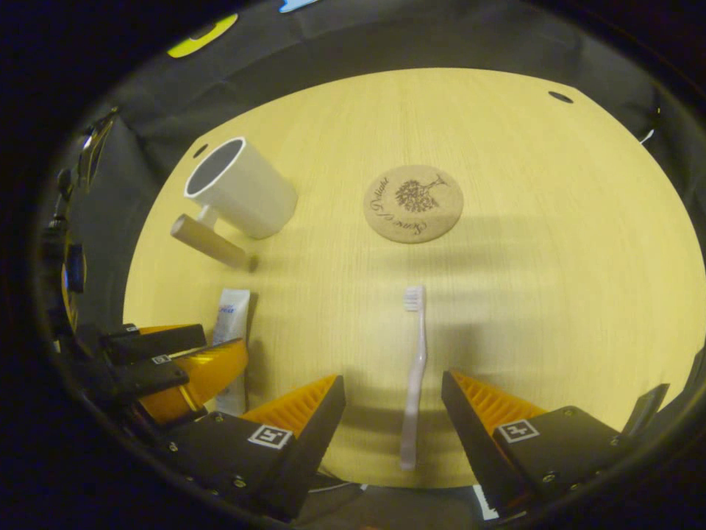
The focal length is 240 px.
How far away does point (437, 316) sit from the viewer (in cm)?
15.6

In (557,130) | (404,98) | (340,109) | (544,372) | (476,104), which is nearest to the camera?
(544,372)

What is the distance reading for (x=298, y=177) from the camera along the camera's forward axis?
0.253 m

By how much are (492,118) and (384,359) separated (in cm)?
34.0

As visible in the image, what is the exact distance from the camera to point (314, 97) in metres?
0.371

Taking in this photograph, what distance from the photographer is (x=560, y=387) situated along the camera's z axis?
4.02 inches

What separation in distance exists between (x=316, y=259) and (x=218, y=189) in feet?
0.347

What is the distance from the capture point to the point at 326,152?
25.8cm

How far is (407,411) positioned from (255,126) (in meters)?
0.572

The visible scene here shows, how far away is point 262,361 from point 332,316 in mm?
83

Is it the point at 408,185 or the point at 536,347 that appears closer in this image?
the point at 536,347

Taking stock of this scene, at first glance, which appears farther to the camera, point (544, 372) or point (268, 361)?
point (268, 361)

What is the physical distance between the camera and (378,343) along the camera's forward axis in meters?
0.161

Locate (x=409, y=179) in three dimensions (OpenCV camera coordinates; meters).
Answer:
(0.050, -0.090, 0.201)

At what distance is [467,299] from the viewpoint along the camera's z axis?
0.153 meters

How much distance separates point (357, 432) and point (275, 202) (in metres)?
0.228

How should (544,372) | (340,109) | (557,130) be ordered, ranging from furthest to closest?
(340,109)
(557,130)
(544,372)

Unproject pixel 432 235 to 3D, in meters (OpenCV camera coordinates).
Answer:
(0.061, -0.027, 0.176)

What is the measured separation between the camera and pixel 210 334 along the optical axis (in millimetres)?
215

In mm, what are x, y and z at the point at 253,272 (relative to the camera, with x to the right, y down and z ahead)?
(-99, 8, 221)

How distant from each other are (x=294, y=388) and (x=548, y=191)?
30.6 cm

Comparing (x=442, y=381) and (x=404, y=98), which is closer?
(x=442, y=381)

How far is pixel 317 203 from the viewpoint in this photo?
0.227 metres
